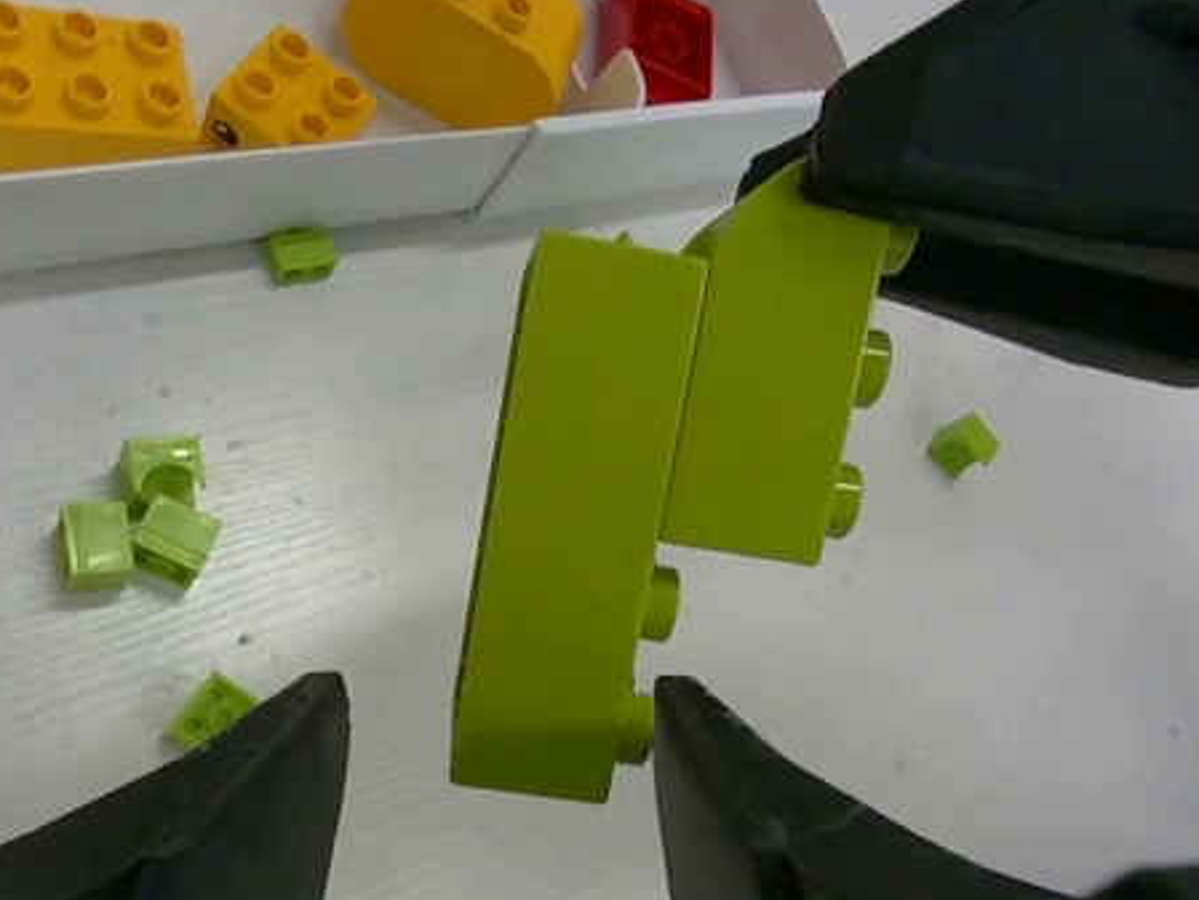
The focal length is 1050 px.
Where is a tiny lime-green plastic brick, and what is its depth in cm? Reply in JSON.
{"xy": [94, 527], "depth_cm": 22.0}
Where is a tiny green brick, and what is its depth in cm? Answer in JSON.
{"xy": [300, 255], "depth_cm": 26.9}
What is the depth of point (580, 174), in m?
0.30
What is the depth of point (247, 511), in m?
0.25
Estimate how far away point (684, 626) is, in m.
0.30
